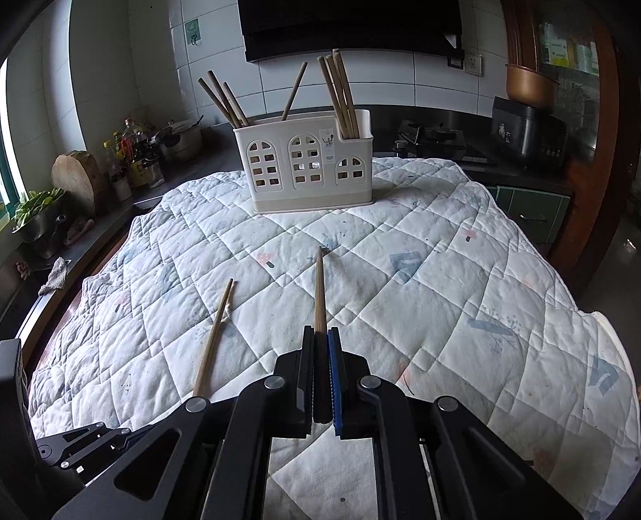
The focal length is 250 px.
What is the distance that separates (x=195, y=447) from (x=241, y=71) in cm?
122.3

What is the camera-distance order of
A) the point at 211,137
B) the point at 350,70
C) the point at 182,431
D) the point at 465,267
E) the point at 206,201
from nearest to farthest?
the point at 182,431, the point at 465,267, the point at 206,201, the point at 350,70, the point at 211,137

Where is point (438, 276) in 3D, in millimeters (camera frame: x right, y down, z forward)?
(126, 17, 249)

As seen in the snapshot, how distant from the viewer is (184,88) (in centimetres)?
85.6

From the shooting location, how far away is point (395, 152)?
27.19 inches

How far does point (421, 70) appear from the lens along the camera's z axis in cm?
79.9

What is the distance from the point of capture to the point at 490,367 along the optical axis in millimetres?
159

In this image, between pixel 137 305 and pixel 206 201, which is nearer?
pixel 137 305

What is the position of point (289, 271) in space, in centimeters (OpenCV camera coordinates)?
(-3.4, 1.2, 27.8)

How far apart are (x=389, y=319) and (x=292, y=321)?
8.8 cm

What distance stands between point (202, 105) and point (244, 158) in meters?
0.934

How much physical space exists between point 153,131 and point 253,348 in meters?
1.255

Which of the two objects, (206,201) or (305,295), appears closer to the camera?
(305,295)

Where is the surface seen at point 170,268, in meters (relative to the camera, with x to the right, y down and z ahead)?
(-0.208, 0.010, 0.305)

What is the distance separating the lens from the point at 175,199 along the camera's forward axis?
0.518m

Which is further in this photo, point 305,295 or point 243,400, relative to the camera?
point 305,295

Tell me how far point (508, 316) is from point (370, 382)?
0.207 metres

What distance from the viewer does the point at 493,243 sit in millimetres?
283

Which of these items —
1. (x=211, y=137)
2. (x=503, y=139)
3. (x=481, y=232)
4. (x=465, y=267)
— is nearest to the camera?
(x=465, y=267)

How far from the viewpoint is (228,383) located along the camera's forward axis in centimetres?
17.6

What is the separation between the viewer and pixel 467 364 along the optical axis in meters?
0.167

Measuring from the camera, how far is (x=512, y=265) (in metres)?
0.247

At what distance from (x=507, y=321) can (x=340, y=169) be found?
0.288 m
